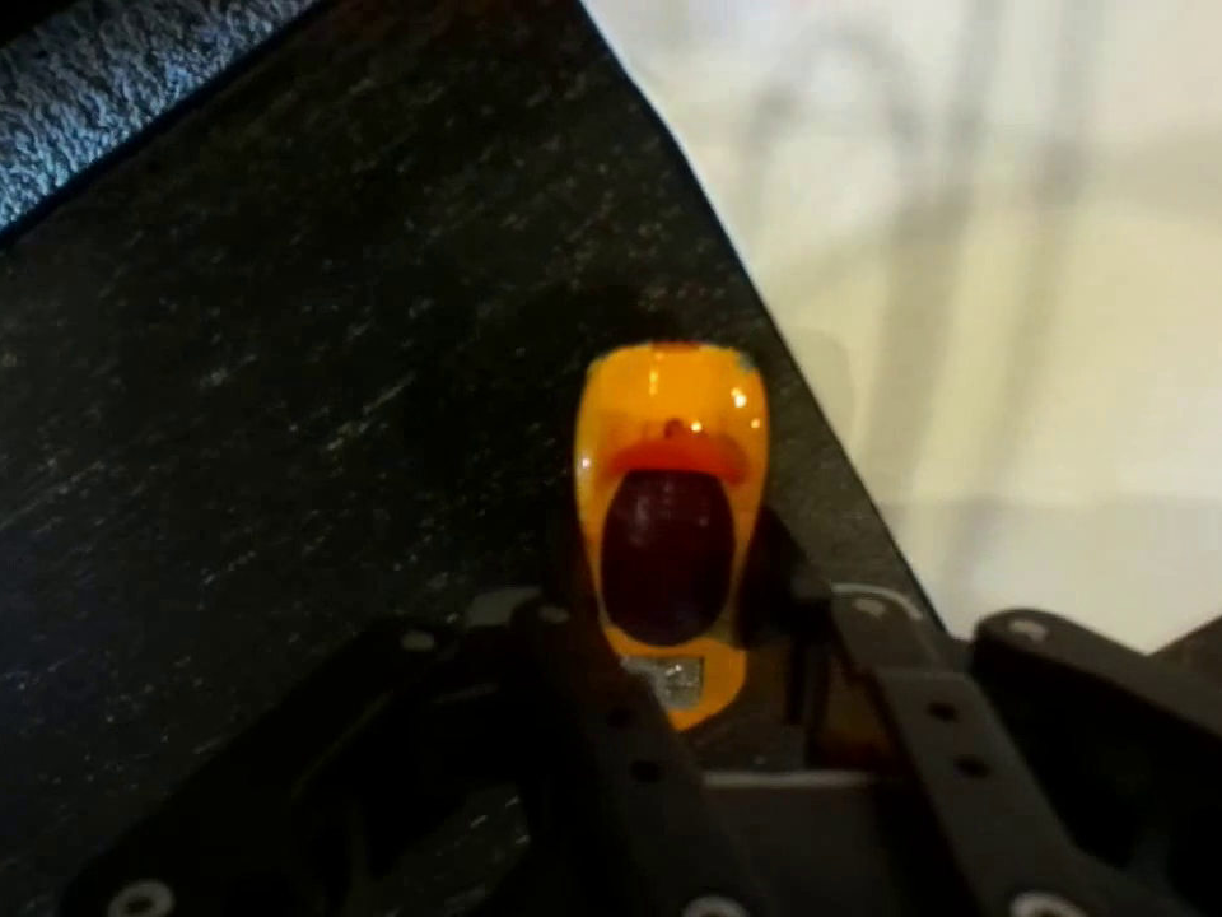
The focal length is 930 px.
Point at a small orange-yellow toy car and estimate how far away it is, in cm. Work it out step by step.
Position in the image: (674, 399)
Edge pixels: (581, 526), (750, 541)
Size in the image = sqrt((750 - 581)^2 + (541 - 526)^2) = 170 px
Actual size ≈ 2.7 cm
Distance from the camera = focal length * actual size / size in the image = 930 * 2.7 / 170 = 14.8 cm
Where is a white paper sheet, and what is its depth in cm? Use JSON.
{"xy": [997, 170], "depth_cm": 15.7}
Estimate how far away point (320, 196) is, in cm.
16.0
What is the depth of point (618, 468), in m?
0.145
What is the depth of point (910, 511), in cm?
17.3
